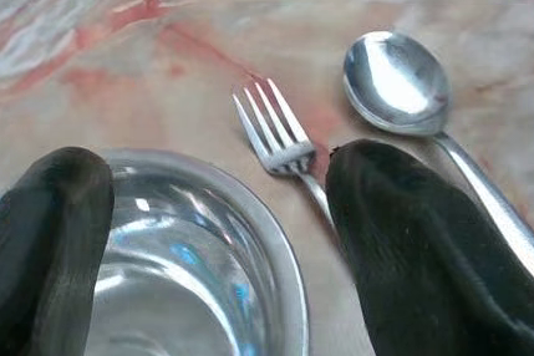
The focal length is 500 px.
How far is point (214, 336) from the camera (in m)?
0.161
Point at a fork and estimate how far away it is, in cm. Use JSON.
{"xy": [285, 152], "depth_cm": 20.6}
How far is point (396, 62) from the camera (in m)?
0.197
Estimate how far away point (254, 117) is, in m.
0.231
